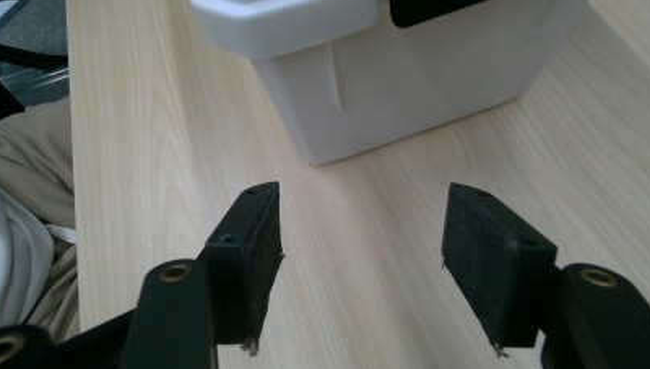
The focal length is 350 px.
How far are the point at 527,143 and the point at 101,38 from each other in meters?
0.351

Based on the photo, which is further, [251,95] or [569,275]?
[251,95]

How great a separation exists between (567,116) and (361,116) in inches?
5.63

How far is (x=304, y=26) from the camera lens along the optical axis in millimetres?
110

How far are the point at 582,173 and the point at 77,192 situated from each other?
334 millimetres

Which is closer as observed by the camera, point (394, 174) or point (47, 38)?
point (394, 174)

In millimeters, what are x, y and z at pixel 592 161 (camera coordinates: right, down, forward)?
(163, -14, 212)

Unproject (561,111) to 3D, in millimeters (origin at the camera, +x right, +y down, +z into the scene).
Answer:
(154, -48, 226)

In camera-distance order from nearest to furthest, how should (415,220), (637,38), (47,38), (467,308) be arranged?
(467,308), (415,220), (637,38), (47,38)

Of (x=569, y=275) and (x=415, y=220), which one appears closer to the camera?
(x=569, y=275)

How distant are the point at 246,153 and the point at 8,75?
1.444m

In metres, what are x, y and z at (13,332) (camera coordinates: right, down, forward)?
(-0.048, 0.023, 0.055)

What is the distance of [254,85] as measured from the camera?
266mm

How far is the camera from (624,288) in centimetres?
6.2

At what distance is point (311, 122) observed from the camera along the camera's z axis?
0.177 m

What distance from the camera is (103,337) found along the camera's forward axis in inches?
2.46

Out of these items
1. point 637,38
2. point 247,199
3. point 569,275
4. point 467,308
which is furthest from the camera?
point 637,38

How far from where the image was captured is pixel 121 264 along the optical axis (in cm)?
22.6

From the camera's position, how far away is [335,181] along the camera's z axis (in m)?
0.228

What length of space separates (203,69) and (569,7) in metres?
0.239

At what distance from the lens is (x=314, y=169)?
0.766ft

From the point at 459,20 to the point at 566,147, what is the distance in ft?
0.420

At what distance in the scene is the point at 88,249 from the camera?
232 millimetres
